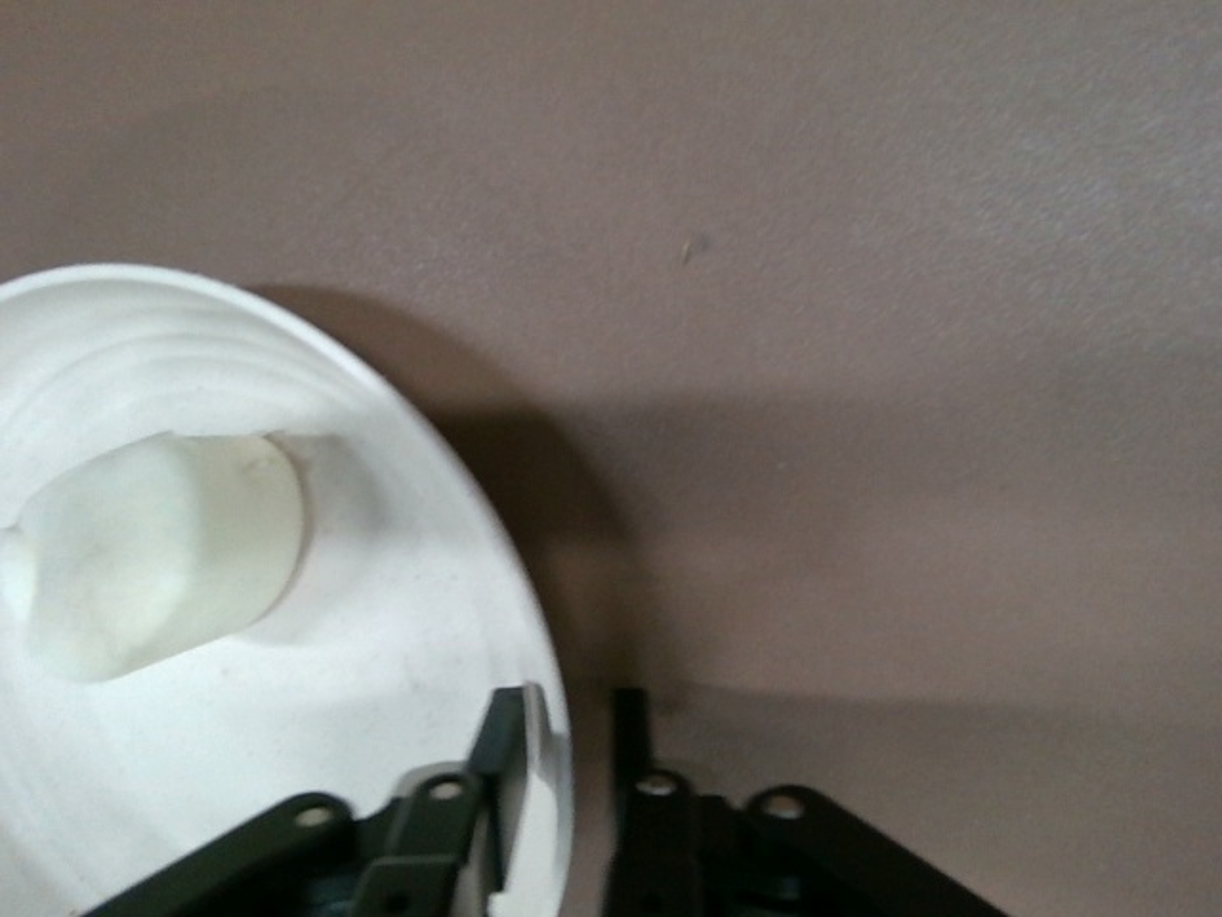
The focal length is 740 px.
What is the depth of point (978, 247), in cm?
13.2
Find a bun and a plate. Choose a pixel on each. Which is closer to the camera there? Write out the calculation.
Bun: pixel (163, 554), depth ≈ 13.2 cm
Plate: pixel (342, 707), depth ≈ 17.2 cm
Comparison: 13.2 < 17.2
Closer: bun
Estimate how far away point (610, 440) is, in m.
0.155
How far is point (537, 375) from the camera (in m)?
0.156
